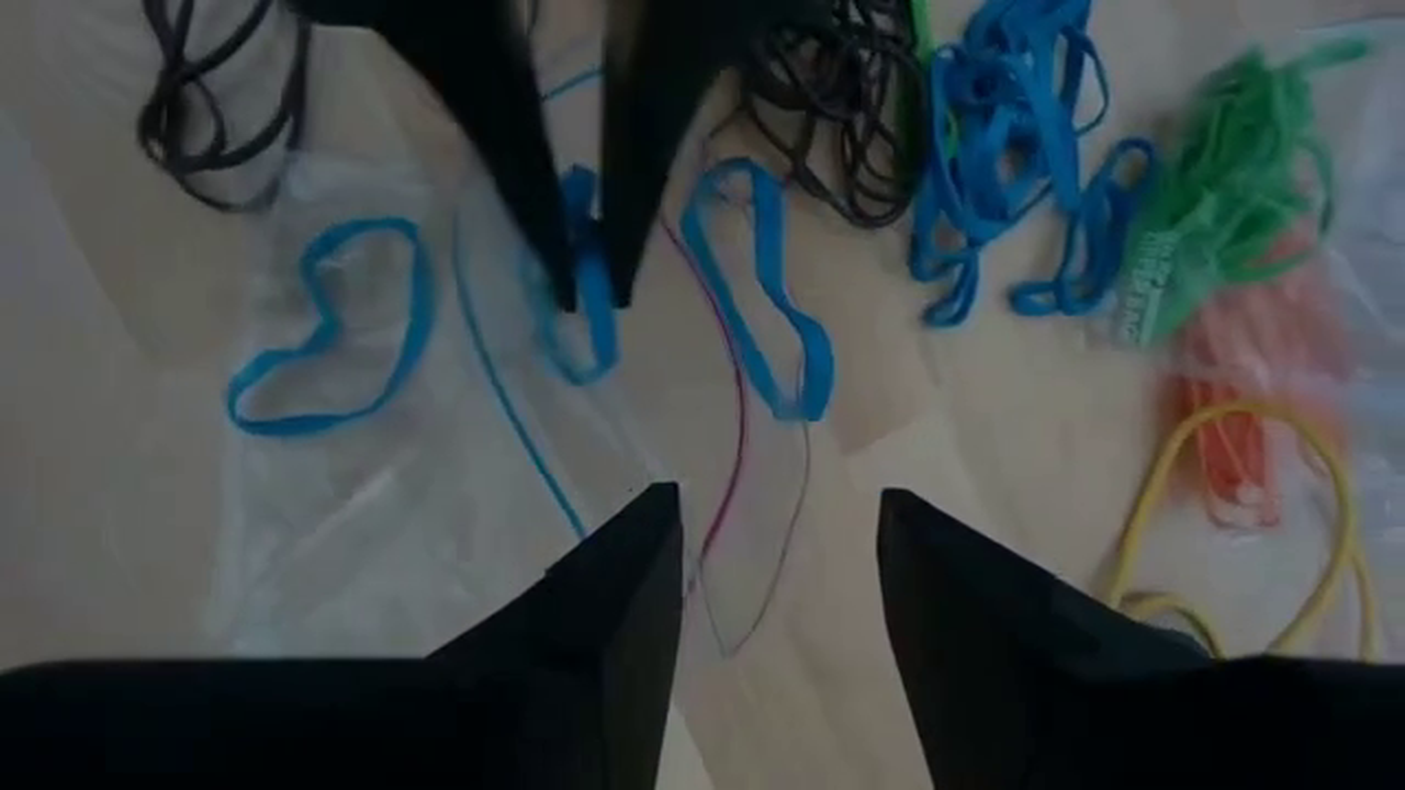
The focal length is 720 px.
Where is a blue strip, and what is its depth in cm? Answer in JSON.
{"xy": [299, 424], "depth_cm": 19.4}
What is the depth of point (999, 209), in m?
0.25
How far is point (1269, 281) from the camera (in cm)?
26.4
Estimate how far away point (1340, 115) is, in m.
0.26
